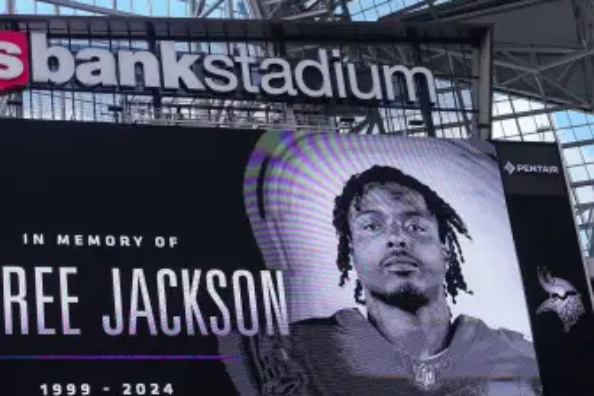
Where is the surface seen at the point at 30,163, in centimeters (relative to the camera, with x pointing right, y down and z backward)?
(-696, -91, -3906)

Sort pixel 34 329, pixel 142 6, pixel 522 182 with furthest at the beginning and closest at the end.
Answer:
pixel 142 6, pixel 522 182, pixel 34 329

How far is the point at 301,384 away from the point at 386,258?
4.59 meters

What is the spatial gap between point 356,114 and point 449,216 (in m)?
4.99

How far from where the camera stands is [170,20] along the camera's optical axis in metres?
44.3

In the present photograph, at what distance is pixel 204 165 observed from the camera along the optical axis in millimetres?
40996

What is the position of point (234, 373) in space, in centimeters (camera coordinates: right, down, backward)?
(-158, 444, -3781)

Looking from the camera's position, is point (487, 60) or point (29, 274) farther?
point (487, 60)

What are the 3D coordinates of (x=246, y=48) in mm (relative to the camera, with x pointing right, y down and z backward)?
(-1521, -4486, -45389)

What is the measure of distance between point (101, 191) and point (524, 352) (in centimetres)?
1209

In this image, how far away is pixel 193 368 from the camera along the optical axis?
1480 inches

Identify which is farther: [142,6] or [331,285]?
[142,6]

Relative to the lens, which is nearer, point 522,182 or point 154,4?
point 522,182

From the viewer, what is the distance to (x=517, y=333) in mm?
41009

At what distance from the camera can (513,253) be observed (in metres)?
42.5

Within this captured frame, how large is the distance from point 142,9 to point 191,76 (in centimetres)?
1400

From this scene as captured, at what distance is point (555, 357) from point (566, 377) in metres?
0.59

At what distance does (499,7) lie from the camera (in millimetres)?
65846

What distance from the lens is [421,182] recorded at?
42527mm

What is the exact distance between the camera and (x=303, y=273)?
3970 centimetres

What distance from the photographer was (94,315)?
1474 inches

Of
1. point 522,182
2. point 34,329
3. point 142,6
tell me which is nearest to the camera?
point 34,329

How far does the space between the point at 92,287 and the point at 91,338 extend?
1.43 meters
